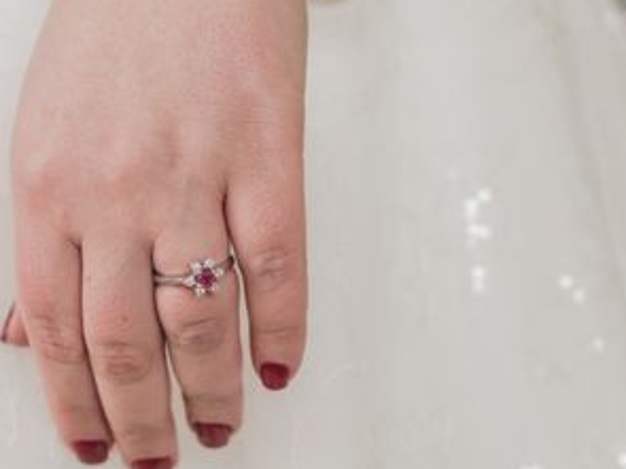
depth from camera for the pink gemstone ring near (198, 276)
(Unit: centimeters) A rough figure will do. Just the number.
43
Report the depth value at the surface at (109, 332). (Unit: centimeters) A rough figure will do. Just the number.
43
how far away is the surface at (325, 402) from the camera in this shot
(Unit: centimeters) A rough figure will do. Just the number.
50
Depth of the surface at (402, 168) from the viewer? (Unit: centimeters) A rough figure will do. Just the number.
55
